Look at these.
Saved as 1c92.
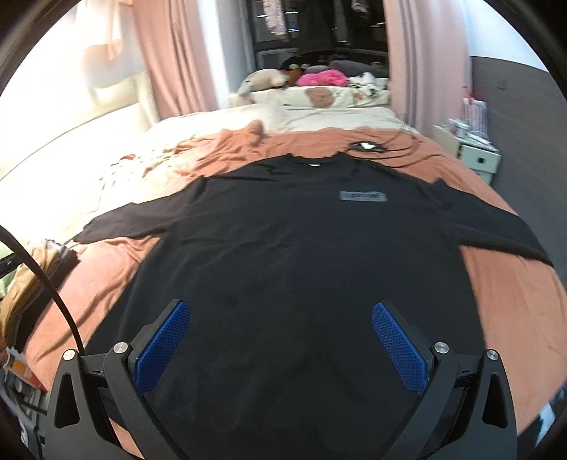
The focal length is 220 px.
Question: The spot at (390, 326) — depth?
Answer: approx. 8.7 centimeters

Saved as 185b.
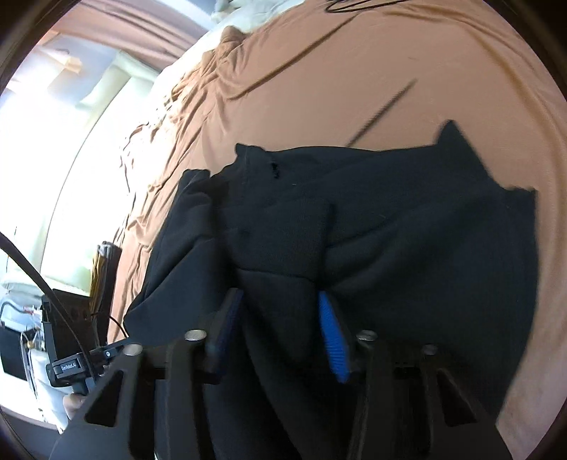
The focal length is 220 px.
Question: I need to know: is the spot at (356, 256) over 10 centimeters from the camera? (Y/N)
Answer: Y

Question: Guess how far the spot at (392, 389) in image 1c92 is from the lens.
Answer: approx. 17.6 centimeters

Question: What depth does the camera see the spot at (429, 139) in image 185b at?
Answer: approx. 14.8 centimeters

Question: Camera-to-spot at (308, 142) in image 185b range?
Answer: approx. 23.8 centimeters

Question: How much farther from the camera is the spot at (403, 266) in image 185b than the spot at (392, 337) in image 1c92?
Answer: 4.9 centimeters

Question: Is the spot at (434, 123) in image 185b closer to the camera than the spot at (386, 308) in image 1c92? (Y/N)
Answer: N

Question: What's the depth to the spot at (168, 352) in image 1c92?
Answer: approx. 8.0 centimeters

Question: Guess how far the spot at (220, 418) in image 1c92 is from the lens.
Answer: approx. 16.9 centimeters

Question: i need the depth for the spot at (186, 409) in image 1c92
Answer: approx. 17.5 centimeters

